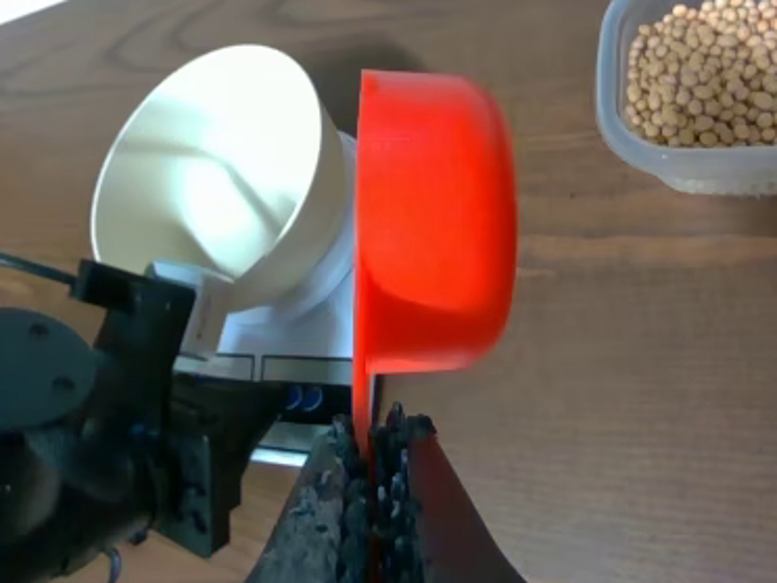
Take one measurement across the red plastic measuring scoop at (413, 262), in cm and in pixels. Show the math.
Real span ≈ 2.3 cm
Edge pixels: (357, 261), (515, 264)
Apparent span = √((515 - 357)² + (264 - 261)²) = 158 px
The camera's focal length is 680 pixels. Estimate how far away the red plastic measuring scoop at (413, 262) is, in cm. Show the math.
Distance from the camera = focal length · real span / apparent span = 680 · 2.3 / 158 = 9.9 cm
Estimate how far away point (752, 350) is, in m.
0.315
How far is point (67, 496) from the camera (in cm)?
26.5
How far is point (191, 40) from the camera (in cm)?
61.8
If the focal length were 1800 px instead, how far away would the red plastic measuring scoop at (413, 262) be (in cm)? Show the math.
Distance from the camera = focal length · real span / apparent span = 1800 · 2.3 / 158 = 26.2 cm
